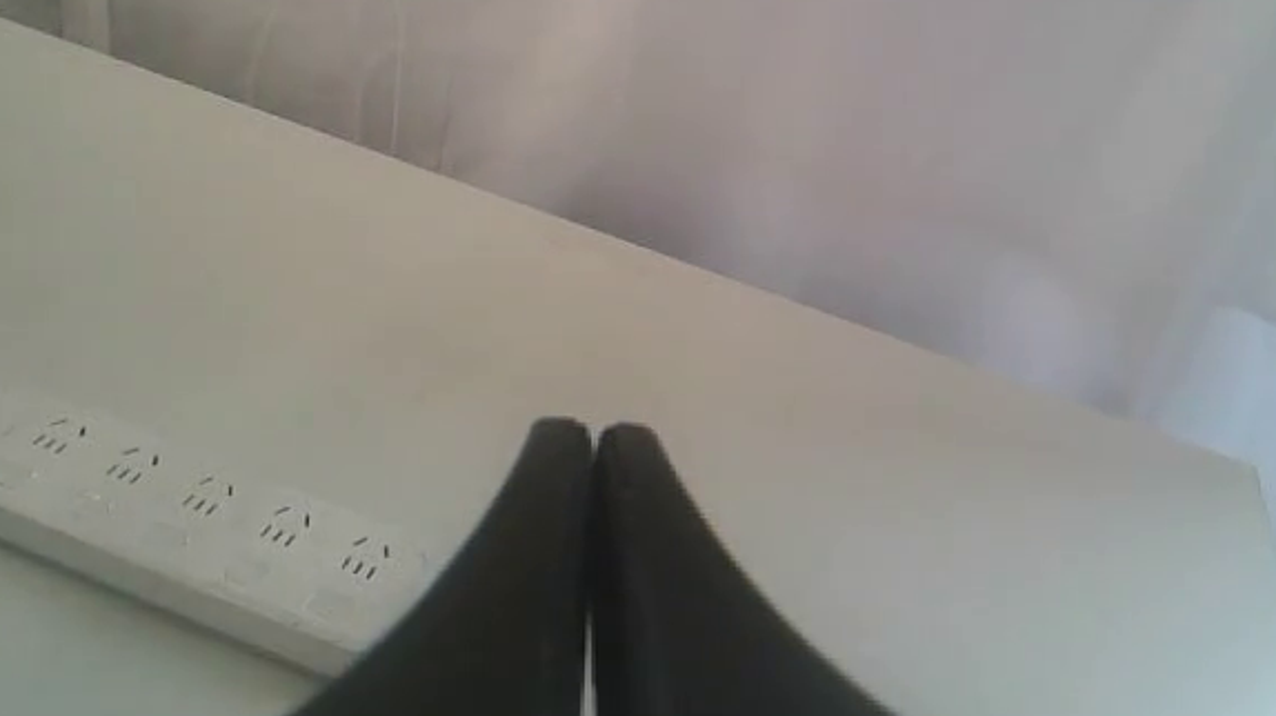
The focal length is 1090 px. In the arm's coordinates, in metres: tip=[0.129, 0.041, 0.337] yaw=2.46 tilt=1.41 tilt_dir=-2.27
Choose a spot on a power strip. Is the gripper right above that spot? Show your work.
Power strip: pixel (274, 568)
Where the gripper would land: below the picture
Error right in the picture ≈ -0.096 m
Error up in the picture ≈ 0.240 m
Picture right, in the arm's axes = (cos(yaw), sin(yaw)) = (cos(2.46), sin(2.46)) = (-0.777, 0.630)
Picture up, in the arm's axes = (-sin(yaw), cos(yaw)) = (-0.630, -0.777)
Move = error right × picture right + error up × picture up = -0.096 × (-0.777, 0.630) + 0.240 × (-0.630, -0.777) = (-0.077, -0.247) m
Target = tip + move = (0.129, 0.041) + (-0.077, -0.247) = (0.052, -0.206) m
Distance to move = √((-0.077)² + (-0.247)²) = 0.259 m
Lined up (within 0.02 m)? 0.259 ≥ 0.02, so no
